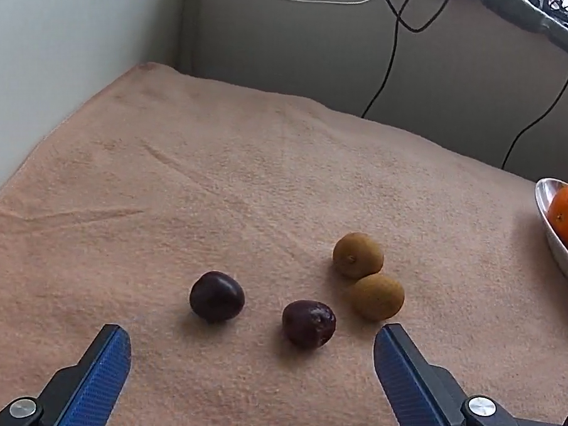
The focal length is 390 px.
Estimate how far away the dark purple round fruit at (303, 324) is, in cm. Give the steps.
Physical span ≈ 2.4 cm
Endpoints: (282, 324), (335, 324)
Apparent span = 335 − 282 = 53 px
Depth = focal length × physical span ÷ apparent span = 390 × 2.4 ÷ 53 = 17.7 cm
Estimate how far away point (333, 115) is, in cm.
35.0
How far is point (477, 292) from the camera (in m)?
0.22
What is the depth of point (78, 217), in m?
0.20
